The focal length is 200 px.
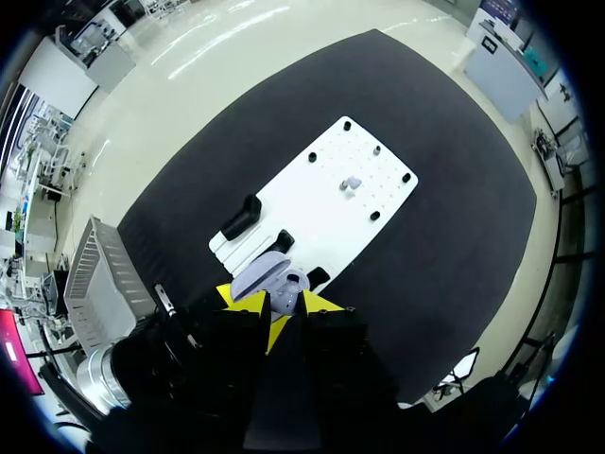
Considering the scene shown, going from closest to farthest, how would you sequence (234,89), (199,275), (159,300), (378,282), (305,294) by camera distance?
(305,294), (159,300), (378,282), (199,275), (234,89)

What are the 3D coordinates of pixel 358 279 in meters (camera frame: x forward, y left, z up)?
(0.252, -0.091, -0.079)

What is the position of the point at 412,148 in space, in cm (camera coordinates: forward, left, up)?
(27.3, -20.2, 12.2)

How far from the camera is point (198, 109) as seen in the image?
34.2cm

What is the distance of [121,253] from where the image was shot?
0.28 m

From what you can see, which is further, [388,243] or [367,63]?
[367,63]

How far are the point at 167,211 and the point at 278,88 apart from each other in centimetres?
30.3

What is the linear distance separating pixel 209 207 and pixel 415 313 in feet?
1.17

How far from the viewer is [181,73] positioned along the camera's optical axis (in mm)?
385

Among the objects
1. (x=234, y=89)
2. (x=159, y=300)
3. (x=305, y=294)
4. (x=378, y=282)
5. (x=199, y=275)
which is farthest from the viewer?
(x=234, y=89)

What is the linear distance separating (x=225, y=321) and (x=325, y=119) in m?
0.31

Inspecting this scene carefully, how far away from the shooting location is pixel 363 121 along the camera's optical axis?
0.948 ft

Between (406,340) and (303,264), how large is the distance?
205 mm

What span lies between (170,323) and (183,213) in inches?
8.00

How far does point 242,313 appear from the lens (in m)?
0.10

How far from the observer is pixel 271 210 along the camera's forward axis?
27.5 cm

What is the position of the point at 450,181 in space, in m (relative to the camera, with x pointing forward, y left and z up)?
(0.257, -0.272, 0.068)

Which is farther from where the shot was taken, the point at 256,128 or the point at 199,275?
the point at 256,128

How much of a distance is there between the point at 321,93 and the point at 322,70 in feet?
0.25

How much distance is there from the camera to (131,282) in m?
0.26

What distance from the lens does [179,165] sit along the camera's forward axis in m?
0.32

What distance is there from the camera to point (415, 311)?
0.23 metres
